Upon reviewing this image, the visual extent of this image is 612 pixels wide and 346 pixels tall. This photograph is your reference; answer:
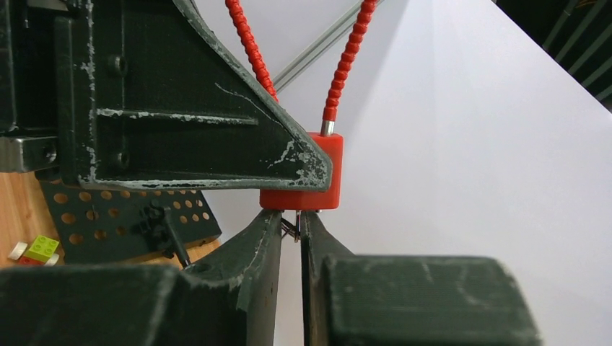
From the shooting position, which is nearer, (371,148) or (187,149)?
(187,149)

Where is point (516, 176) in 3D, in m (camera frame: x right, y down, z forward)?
(0.454, 0.012, 0.653)

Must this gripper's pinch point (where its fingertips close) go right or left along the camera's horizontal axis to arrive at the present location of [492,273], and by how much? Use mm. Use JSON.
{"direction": "right", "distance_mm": 27}

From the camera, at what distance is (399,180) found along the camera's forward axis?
0.752 metres

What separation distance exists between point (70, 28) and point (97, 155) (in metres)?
0.034

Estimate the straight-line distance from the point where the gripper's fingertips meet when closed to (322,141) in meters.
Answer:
0.044

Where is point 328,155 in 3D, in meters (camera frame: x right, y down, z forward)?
(0.010, -0.006, 0.120)

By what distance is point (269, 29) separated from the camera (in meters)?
0.728

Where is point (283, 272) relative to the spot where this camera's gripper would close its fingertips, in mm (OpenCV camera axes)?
(-48, 261, 705)

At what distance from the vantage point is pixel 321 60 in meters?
0.859

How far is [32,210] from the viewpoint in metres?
0.562

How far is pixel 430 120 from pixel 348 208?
293mm

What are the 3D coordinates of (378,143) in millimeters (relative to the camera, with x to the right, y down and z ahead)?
(190, -71, 780)

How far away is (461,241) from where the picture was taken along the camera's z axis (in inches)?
26.98

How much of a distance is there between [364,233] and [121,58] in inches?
29.12

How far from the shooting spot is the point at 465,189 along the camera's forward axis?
2.265 feet

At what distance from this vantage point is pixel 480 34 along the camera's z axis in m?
0.705

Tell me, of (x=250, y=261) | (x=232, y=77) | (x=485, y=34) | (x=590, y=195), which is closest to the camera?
(x=250, y=261)

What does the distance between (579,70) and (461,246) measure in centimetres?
300.7

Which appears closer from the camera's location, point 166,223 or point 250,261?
point 250,261

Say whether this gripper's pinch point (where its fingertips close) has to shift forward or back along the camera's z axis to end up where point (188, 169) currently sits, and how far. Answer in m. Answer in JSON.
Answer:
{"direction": "back", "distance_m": 0.043}

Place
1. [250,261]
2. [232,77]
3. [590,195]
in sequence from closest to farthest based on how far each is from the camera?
[250,261]
[232,77]
[590,195]

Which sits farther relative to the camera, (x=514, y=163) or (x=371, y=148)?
(x=371, y=148)

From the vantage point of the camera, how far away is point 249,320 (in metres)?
0.072

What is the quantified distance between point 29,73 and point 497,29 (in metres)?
0.849

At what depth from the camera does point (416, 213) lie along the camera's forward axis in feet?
2.392

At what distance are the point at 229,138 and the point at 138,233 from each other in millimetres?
666
